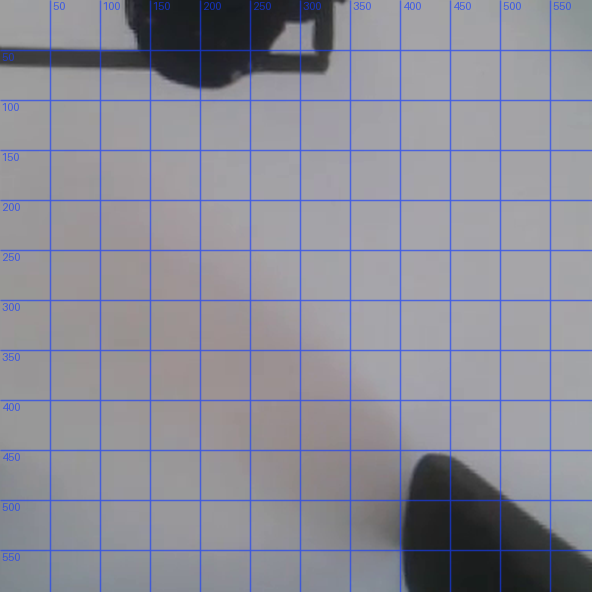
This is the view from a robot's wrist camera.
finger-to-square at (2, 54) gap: 0.081 meters
